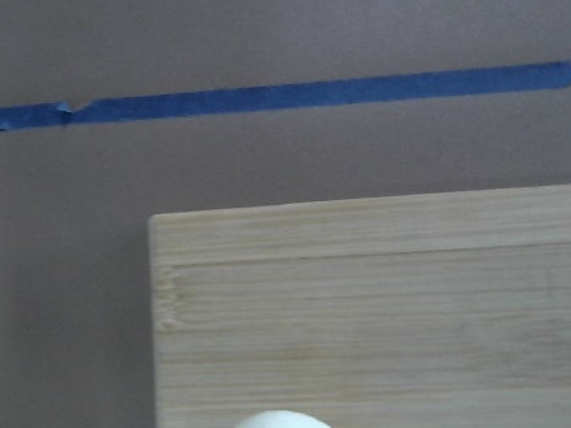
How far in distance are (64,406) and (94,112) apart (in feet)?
0.388

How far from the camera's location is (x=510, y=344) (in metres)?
0.202

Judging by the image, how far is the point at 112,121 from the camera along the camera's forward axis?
0.777ft

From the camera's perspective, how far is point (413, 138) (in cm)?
23.0

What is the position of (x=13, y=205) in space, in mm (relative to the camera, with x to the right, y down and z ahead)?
(-112, -3, 234)

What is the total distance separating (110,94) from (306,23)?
0.279 feet

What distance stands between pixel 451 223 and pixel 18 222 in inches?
6.61

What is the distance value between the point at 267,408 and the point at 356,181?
90 mm

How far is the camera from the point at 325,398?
202mm

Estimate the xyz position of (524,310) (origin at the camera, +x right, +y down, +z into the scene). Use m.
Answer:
(0.079, 0.032, 0.203)

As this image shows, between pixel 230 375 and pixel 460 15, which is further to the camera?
pixel 460 15

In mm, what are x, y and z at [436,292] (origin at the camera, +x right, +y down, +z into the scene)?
(51, 27, 206)

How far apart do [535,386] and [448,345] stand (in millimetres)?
30

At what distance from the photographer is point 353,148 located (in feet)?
0.756

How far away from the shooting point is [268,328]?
206mm

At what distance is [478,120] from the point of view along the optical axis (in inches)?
9.05

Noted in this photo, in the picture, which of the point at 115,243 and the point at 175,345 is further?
the point at 115,243

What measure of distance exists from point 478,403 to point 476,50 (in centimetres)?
13.0

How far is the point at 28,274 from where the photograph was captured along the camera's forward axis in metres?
0.230

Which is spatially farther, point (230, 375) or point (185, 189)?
point (185, 189)

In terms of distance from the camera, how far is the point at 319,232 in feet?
0.690
